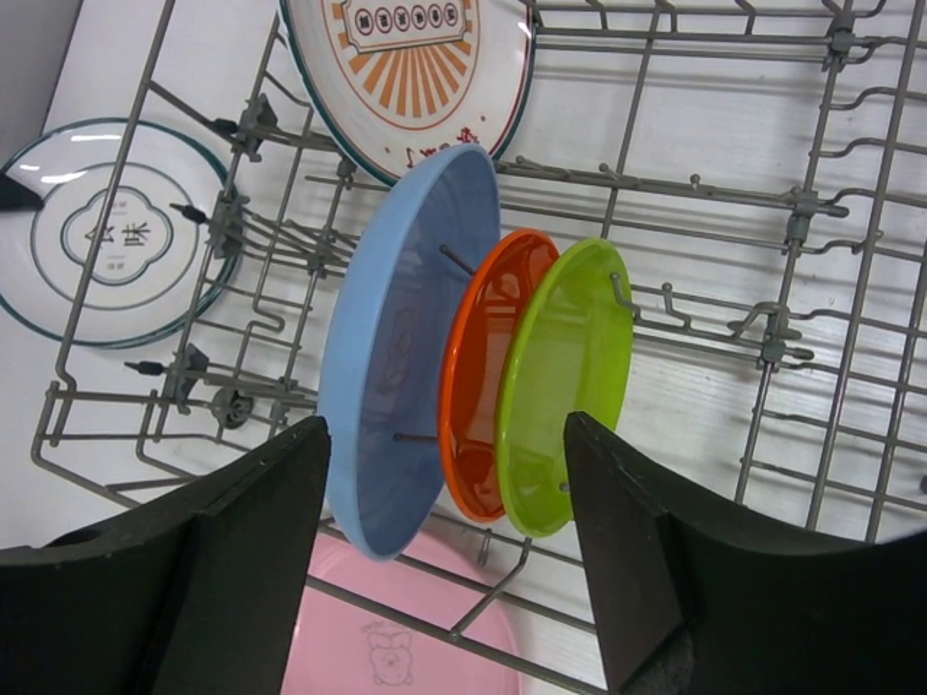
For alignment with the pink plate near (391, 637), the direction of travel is left.
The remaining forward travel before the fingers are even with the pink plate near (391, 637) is 21 millimeters.
